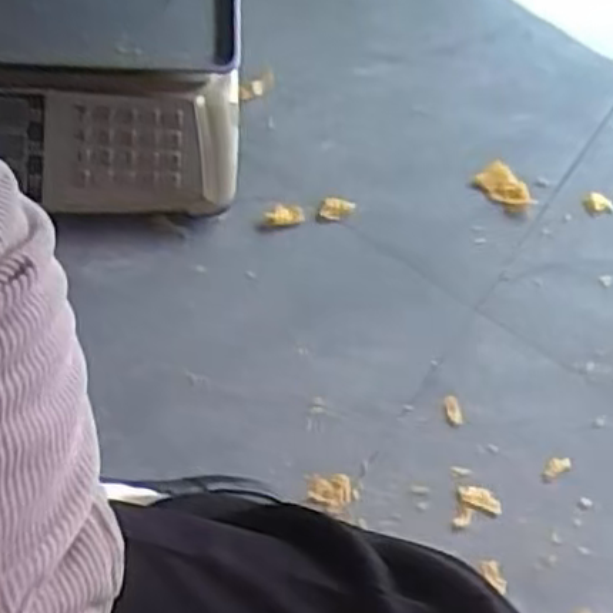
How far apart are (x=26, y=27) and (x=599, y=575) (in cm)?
71.1

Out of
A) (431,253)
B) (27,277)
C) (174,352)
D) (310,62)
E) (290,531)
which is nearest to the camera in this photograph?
(27,277)

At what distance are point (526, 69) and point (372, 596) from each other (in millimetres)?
788

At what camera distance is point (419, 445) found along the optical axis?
0.861 meters

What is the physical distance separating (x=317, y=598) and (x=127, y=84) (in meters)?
0.601

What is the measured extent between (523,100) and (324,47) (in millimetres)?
225

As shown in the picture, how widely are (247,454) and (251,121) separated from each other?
1.189 feet

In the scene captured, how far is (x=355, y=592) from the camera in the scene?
399 millimetres

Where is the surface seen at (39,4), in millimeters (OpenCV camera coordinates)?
(-252, -285, 903)

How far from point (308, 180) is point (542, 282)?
251mm

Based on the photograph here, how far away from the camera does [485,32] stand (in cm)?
108.2

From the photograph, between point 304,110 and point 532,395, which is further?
point 304,110

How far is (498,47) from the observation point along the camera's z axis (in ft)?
3.504

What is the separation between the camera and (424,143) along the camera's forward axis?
3.316 ft

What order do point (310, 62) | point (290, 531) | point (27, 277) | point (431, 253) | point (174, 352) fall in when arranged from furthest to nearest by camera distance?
point (310, 62), point (431, 253), point (174, 352), point (290, 531), point (27, 277)

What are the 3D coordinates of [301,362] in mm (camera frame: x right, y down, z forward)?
(-5, 51, 878)

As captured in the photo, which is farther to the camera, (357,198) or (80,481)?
(357,198)

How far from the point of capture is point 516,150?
102.3 centimetres

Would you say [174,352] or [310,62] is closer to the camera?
[174,352]

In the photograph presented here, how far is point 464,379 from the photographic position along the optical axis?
2.940 ft

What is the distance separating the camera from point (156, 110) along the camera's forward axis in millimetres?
896

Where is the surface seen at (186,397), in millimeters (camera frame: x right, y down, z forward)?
(-107, 81, 851)

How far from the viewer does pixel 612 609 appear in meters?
0.819
